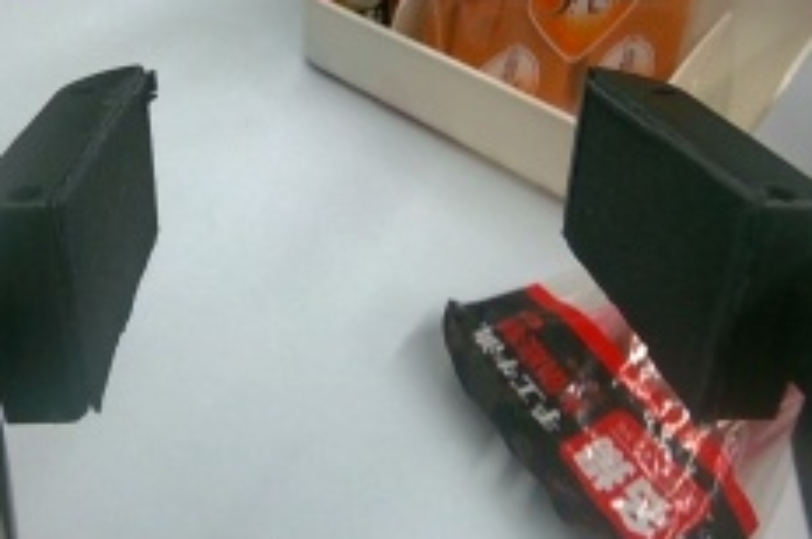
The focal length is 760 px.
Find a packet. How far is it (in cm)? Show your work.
Pixel: (631, 463)
Endpoints: (448, 349), (744, 491)
Apparent size = √((744 - 448)² + (491 - 349)²) = 328 px
True size ≈ 10.6 cm
Distance from the camera = focal length × true size / apparent size = 760 × 10.6 / 328 = 24.6 cm
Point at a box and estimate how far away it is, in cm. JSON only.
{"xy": [764, 5], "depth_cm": 38.0}
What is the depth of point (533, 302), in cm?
30.5
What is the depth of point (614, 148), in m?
0.099
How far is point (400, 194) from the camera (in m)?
0.357
